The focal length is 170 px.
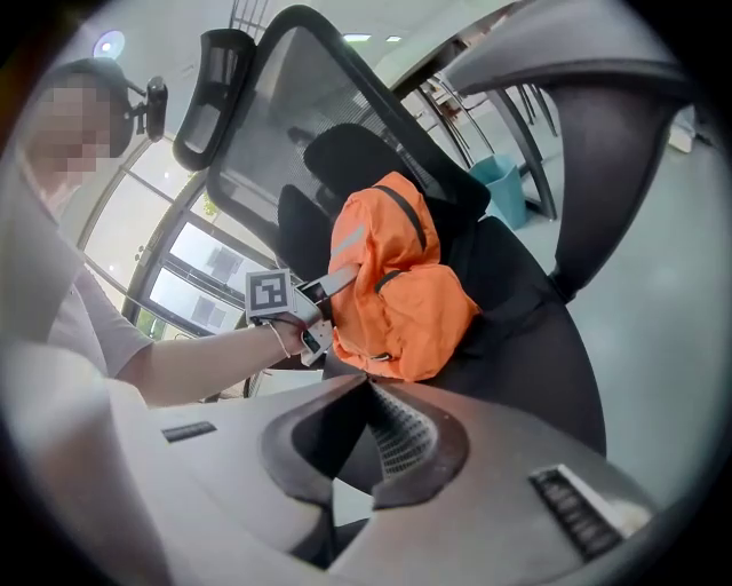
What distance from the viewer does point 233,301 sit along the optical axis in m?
2.331

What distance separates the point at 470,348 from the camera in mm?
205

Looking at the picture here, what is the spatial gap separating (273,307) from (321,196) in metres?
0.232

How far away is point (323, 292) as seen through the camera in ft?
0.870

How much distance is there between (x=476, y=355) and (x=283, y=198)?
0.459 m

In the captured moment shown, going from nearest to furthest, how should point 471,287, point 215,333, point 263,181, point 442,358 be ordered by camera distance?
point 442,358
point 471,287
point 263,181
point 215,333

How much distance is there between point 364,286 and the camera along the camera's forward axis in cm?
25.1

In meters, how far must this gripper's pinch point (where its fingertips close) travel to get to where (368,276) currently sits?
0.157

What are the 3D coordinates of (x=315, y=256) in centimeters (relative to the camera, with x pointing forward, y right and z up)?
(41.4, -13.3, 8.2)

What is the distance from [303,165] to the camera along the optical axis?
0.906ft

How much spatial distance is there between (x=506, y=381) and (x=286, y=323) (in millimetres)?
295

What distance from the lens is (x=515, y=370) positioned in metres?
0.150

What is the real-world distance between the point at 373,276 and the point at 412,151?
0.209 metres

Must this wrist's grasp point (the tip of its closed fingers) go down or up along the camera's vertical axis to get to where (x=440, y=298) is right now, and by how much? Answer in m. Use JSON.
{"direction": "up", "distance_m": 0.043}

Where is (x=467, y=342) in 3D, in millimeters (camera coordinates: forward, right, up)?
(212, 135, -72)

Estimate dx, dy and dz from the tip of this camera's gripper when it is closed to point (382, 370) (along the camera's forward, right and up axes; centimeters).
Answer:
(15.8, 3.0, -7.8)

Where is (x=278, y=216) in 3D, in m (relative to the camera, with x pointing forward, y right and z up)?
(0.365, -0.214, 0.174)

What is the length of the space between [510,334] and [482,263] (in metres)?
0.120

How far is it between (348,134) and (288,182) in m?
0.160

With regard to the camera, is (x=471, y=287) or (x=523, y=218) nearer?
(x=471, y=287)

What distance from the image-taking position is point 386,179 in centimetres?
24.0

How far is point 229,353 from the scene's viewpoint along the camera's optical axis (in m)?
0.194

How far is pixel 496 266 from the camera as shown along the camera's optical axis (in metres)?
0.222

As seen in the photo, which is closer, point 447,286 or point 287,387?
point 447,286

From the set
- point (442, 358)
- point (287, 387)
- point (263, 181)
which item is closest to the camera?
point (442, 358)

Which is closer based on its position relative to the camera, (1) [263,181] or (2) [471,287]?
(2) [471,287]

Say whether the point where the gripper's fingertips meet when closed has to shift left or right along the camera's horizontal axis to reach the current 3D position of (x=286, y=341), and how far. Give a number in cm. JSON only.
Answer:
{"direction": "left", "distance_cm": 11.2}
